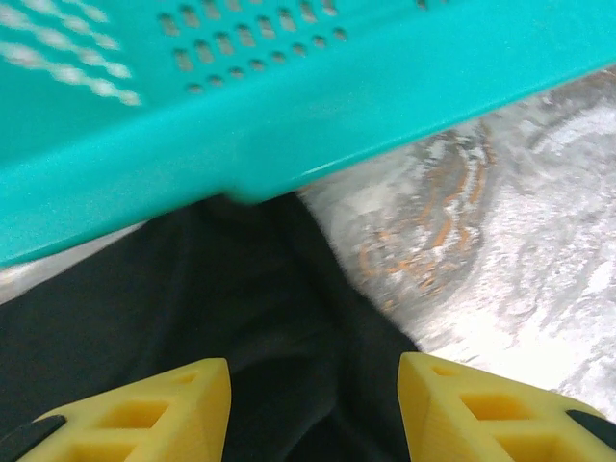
[request] Please give the horizontal and the vertical move that line up the jaws with the basket at 144,108.
[reply] left by 64 mm, up by 54 mm
[request] Does the direction the gripper faces take it within 20 mm of the black cloth at 243,284?
[reply] nope
